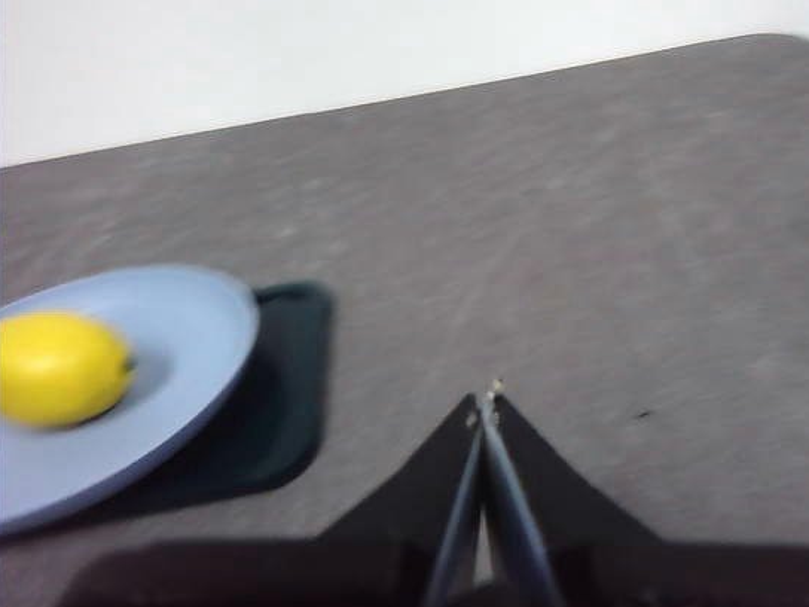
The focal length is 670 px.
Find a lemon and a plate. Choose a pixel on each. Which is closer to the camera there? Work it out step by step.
Lemon: at (63, 362), depth ~ 31.3 cm
Plate: at (189, 320), depth ~ 39.3 cm
Depths: 31.3 < 39.3
Closer to the camera: lemon
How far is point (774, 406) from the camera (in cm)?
30.9
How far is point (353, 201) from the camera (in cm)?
54.3
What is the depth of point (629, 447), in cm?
29.8
